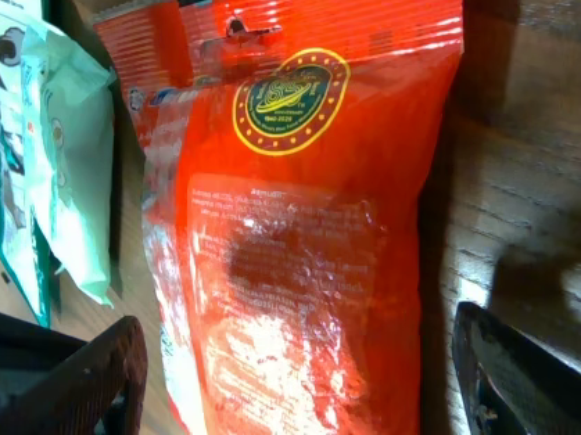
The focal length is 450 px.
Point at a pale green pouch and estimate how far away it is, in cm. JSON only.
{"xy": [65, 81], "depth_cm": 18.6}
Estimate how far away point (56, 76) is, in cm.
18.9
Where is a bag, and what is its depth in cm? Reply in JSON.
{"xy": [287, 60], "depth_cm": 11.3}
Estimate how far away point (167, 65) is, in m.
0.144
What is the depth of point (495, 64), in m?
0.090
